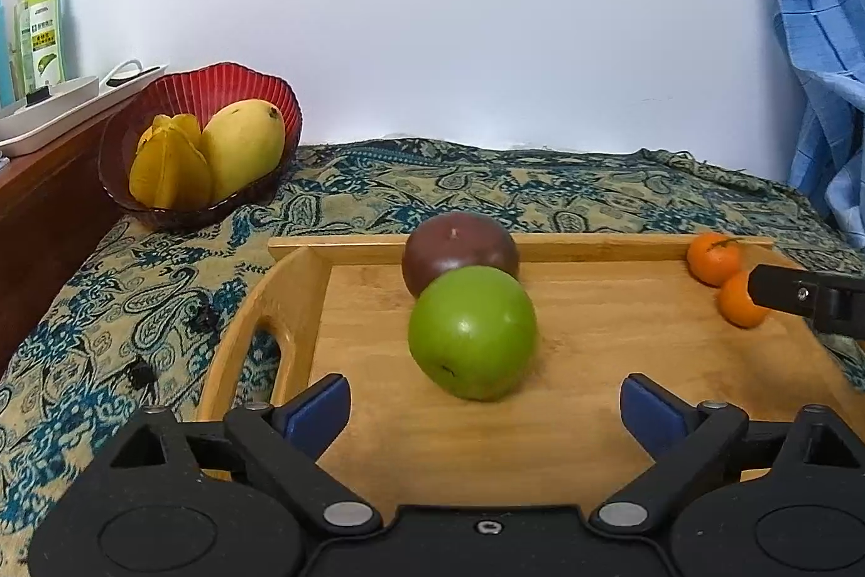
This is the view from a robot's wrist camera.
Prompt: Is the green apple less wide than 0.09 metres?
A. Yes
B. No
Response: A.

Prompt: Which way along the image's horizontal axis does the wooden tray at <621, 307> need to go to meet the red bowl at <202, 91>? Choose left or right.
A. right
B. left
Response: B.

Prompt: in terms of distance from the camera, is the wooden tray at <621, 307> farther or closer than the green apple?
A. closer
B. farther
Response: B.

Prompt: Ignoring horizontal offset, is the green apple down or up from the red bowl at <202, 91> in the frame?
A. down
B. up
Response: A.

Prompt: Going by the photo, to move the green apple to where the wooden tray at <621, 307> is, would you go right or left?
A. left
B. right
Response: B.

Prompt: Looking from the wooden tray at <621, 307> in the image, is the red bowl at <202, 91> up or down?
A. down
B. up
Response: B.

